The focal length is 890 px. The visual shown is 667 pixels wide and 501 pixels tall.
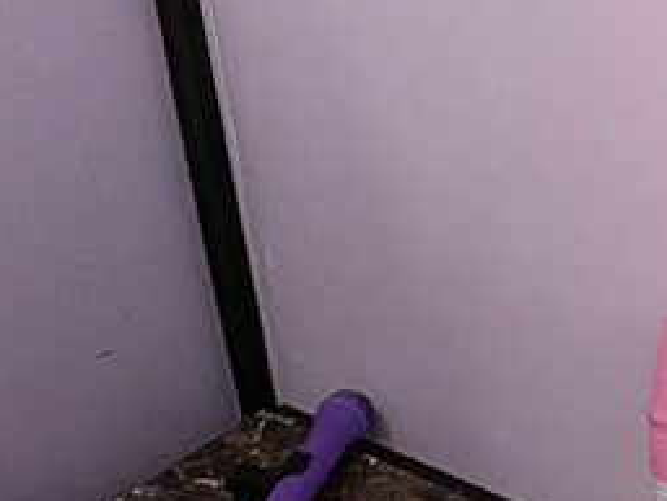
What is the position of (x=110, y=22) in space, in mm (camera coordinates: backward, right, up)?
(-758, -194, 206)

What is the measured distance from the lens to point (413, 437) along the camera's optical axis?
797 mm

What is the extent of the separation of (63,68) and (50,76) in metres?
0.015

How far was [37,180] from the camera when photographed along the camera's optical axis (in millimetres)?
731

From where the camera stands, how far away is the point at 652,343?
57.8 cm

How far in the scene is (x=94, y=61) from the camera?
0.753m

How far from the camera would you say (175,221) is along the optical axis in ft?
2.782

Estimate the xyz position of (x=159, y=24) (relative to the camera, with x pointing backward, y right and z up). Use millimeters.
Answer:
(-796, -157, 211)

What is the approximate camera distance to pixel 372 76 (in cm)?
68.2

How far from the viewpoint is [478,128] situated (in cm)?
62.8

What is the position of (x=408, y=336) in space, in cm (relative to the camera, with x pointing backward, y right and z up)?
(-75.4, 6.4, -7.3)

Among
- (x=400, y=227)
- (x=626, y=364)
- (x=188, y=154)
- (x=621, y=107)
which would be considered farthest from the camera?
(x=188, y=154)

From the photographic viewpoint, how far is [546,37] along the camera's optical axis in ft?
1.839

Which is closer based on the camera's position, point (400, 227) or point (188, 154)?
point (400, 227)

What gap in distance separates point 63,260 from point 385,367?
302 millimetres

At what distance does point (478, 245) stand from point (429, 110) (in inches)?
4.22

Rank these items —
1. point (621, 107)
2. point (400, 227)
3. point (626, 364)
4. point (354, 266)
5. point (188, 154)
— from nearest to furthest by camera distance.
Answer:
point (621, 107) → point (626, 364) → point (400, 227) → point (354, 266) → point (188, 154)

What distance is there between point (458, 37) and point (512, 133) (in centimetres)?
7.7

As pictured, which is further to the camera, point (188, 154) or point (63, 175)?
point (188, 154)

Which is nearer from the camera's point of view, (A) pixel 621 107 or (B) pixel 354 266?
(A) pixel 621 107

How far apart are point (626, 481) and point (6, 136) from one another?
0.566 m

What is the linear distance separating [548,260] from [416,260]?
5.09 inches

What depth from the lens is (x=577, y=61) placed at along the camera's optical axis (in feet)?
1.806
